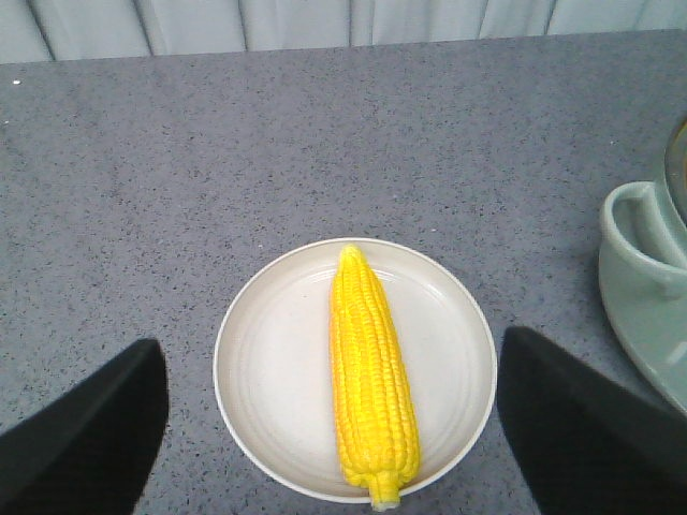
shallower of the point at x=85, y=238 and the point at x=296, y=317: The point at x=296, y=317
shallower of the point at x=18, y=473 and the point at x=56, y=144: The point at x=18, y=473
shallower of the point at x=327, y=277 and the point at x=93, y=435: The point at x=93, y=435
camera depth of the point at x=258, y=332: 40.2 centimetres
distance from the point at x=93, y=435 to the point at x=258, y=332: 32.2 centimetres
